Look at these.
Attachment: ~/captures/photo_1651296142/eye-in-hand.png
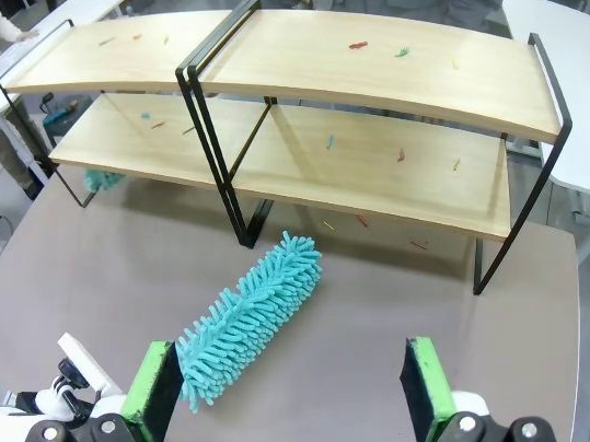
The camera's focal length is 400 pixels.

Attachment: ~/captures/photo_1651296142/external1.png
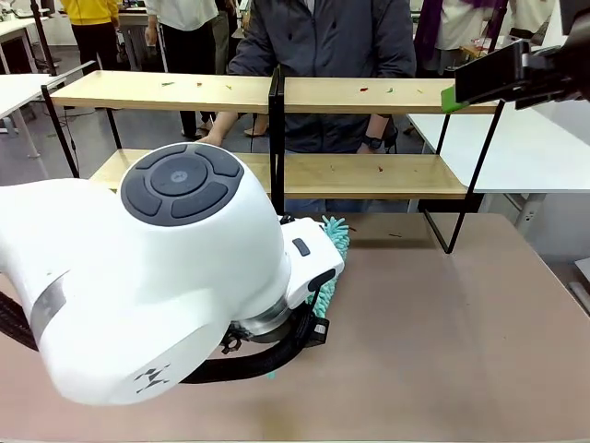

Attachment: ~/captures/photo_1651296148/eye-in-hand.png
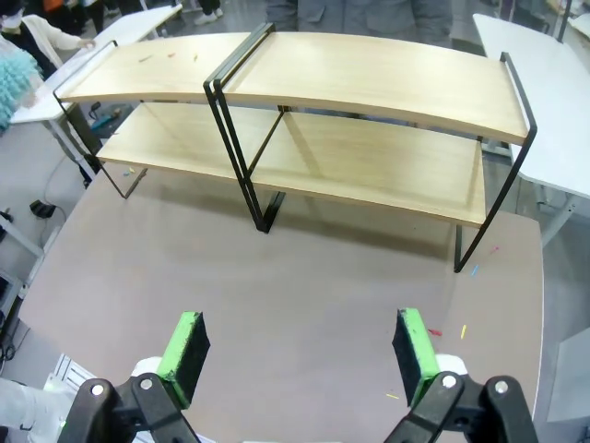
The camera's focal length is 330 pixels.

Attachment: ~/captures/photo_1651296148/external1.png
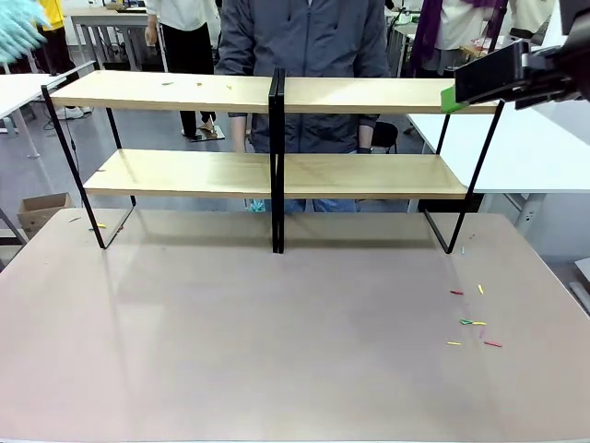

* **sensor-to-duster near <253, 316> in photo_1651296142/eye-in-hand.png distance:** 19.4 inches
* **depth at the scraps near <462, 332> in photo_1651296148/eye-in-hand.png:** 20.8 inches
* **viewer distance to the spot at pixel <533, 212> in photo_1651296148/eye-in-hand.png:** 58.3 inches
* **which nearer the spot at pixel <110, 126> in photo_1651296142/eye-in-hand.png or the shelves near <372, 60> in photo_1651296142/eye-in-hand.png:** the shelves near <372, 60> in photo_1651296142/eye-in-hand.png
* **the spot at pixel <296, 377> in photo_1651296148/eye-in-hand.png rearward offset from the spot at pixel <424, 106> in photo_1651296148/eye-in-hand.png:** 7.0 inches
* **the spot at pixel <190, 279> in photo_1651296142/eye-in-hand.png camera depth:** 26.2 inches
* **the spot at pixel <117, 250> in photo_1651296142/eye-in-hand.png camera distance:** 28.3 inches
